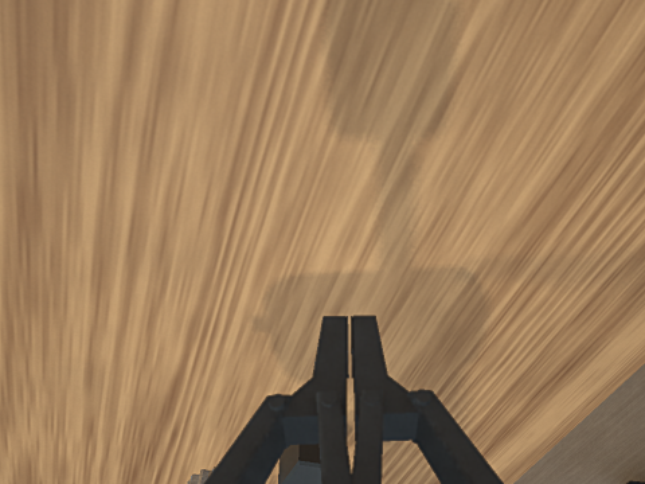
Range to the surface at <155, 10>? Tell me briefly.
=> The scene depth at the surface at <155, 10> is 12.7cm.
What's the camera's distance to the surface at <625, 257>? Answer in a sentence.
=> The range from the camera to the surface at <625, 257> is 18.6cm.
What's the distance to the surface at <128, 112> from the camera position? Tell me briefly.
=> The surface at <128, 112> appears at a camera distance of 14.4cm.
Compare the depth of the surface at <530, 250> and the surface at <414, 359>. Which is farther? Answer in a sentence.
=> Comparing how far the surface at <530, 250> and the surface at <414, 359> are from the camera, the farther is the surface at <414, 359>.
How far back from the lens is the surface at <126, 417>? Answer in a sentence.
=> The range from the camera to the surface at <126, 417> is 23.6cm.
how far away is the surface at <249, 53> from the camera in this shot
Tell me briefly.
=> From the lens, the surface at <249, 53> is about 13.4cm away.
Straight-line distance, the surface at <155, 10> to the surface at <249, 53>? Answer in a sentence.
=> The real-world distance between the surface at <155, 10> and the surface at <249, 53> is approximately 3.0cm.
